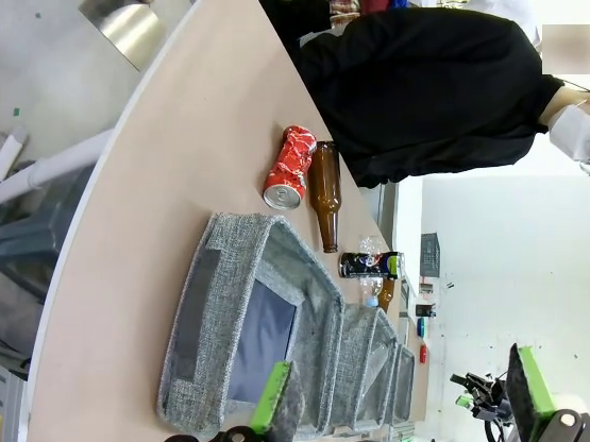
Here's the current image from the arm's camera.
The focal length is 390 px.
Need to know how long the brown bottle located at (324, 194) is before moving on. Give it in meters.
Approximately 0.20 meters
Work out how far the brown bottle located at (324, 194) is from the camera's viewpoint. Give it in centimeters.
Approximately 64 centimeters
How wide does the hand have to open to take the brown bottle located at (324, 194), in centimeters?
Approximately 5 centimeters
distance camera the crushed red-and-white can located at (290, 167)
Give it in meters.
Approximately 0.52 meters
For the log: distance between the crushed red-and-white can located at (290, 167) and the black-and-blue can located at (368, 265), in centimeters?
Approximately 33 centimeters
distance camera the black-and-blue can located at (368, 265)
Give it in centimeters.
Approximately 79 centimeters
